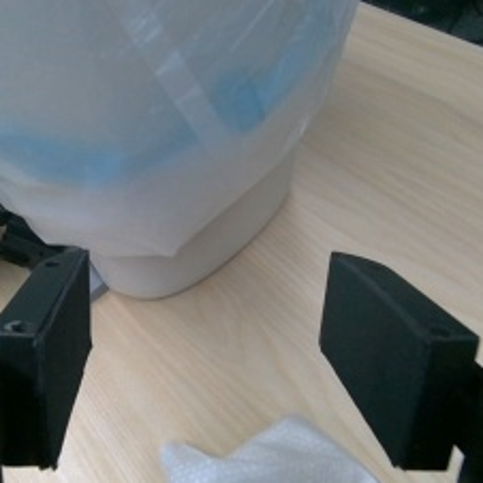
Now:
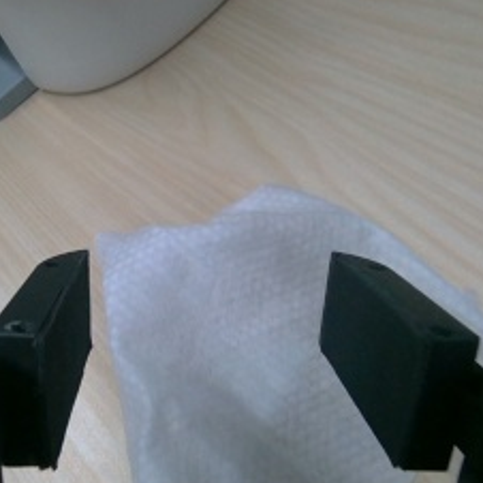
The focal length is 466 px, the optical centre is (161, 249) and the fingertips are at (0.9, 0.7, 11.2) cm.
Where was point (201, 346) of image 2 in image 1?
out of view
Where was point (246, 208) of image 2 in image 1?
[272, 439]
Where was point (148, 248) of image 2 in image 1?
[203, 478]
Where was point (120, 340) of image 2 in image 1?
out of view
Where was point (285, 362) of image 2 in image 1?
out of view
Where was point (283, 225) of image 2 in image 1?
[299, 469]
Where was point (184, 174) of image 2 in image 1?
[225, 387]
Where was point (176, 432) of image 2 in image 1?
out of view
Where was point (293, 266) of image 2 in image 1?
out of view
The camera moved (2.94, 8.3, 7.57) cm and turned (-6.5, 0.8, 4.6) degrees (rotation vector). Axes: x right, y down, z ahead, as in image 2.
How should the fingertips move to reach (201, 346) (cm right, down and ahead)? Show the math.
Same point in image 1: out of view, so can't triangulate
Depth: about 16.0 cm
Right of the camera = (x - centre x) * depth / focal length = (201 - 161) * 16.0 / 466 = 1.4 cm
Down from the camera = (y - centre y) * depth / focal length = (346 - 249) * 16.0 / 466 = 3.3 cm
From the fingertips = (right, down, depth) - fingertips = (1.4, 3.3, 16.0) - (0.9, 0.7, 11.2) = (0.5, 2.6, 4.8) cm
Between the fingers? no
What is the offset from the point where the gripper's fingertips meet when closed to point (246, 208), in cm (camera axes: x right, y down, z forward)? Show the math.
Same point in image 1: (272, 439)
Lens distortion: small
Without the rotation = (272, 439) rotated by (6.5, -0.8, -4.6) degrees = (273, 371)
Disparity in y = 371 - 208 = 163 px
Pixels from centre = 371 - 249 = 122 px
Depth = (focal length * move down - pixels from centre * move ahead) / disparity = (466 * 8.3 - 122 * 7.57) / 163 = (3867.8 - 923.54) / 163 = 2944.26 / 163 = 18.1 cm
Right of the camera = (x - centre x) * depth / focal length = (246 - 161) * 18.1 / 466 = 3.3 cm
Down from the camera = (y - centre y) * depth / focal length = (208 - 249) * 18.1 / 466 = -1.6 cm
From the fingertips = (right, down, depth) - fingertips = (3.3, -1.6, 18.1) - (0.9, 0.7, 11.2) = (2.4, -2.3, 6.9) cm
Between the fingers? no
